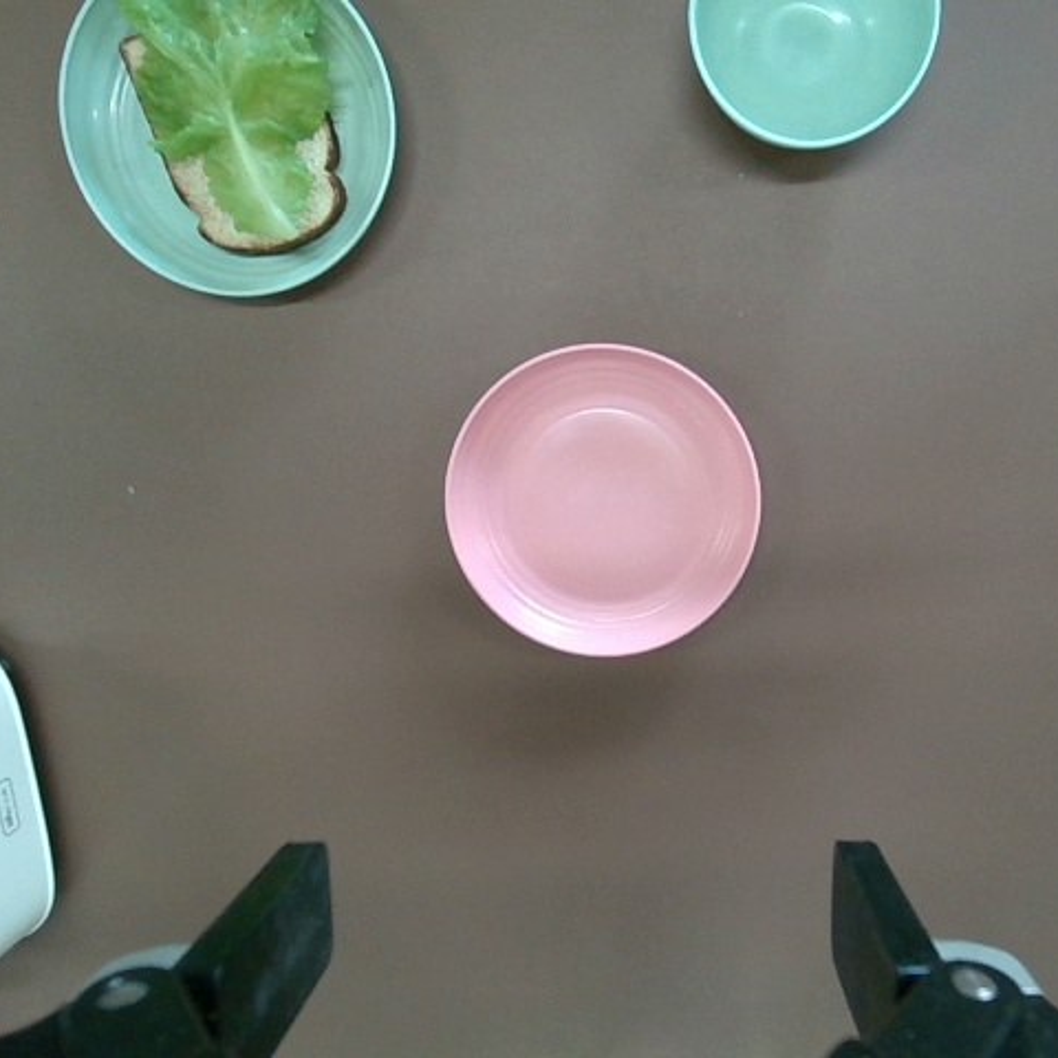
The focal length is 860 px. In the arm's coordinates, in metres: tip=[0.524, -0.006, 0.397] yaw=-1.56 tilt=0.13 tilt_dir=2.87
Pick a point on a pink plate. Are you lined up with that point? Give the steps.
Pink plate: at (602, 501)
Going straight down, the gripper lands at: (643, 503)
Offset right in the image ≈ -0.027 m
Offset up in the image ≈ 0.001 m
Image right, in the arm's axes = (cos(yaw), sin(yaw)) = (cos(-1.56), sin(-1.56)) = (0.011, -1.000)
Image up, in the arm's axes = (-sin(yaw), cos(yaw)) = (1.000, 0.011)
Move = offset right × image right + offset up × image up = -0.027 × (0.011, -1.000) + 0.001 × (1.000, 0.011) = (0.001, 0.027) m
Goal = tip + move = (0.524, -0.006) + (0.001, 0.027) = (0.525, 0.021) m
Length of the move = √(0.001² + 0.027²) = 0.027 m
Lined up (within 0.02 m)? 0.027 ≥ 0.02, so no
